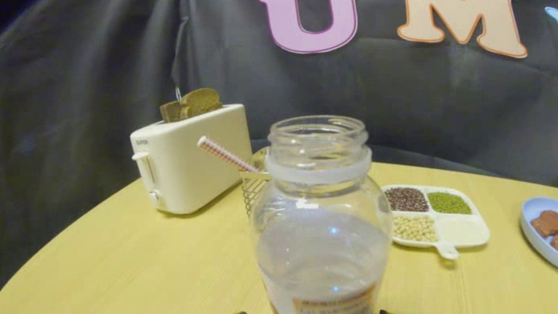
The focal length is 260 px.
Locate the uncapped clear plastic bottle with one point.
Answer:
[321,256]

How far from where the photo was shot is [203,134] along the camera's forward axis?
42.8 cm

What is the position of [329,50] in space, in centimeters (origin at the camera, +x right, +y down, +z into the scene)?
(12.8, -37.0, 70.9)

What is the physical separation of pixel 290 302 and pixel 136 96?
1.050 metres

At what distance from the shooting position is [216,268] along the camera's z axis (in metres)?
0.280

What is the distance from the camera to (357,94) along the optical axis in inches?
28.02

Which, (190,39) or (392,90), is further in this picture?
(190,39)

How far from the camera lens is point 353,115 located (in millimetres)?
740

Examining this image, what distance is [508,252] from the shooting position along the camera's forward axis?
0.217 metres

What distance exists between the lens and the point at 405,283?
0.213m

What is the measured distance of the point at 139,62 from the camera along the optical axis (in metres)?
0.878

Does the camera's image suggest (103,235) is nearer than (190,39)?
Yes

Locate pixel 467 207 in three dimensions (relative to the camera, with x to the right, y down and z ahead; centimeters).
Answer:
(28.5, 7.2, 31.9)

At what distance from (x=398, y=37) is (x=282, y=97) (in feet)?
1.369

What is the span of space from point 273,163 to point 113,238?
43.7cm

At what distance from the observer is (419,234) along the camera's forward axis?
0.276 m

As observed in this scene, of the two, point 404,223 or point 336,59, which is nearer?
point 404,223

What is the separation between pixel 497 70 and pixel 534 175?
0.333m
